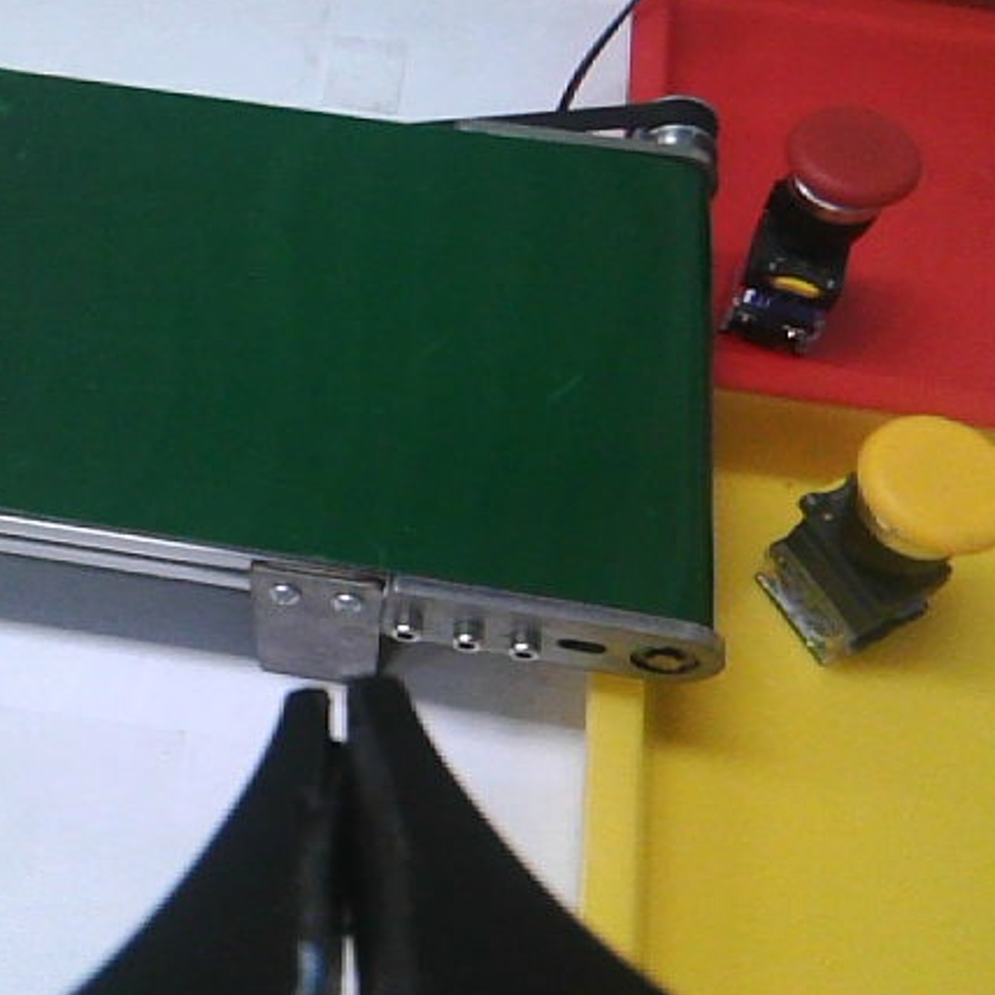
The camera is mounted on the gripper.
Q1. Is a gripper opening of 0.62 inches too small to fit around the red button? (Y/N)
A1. Y

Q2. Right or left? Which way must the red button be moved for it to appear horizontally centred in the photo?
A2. left

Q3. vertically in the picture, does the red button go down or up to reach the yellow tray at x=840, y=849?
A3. down

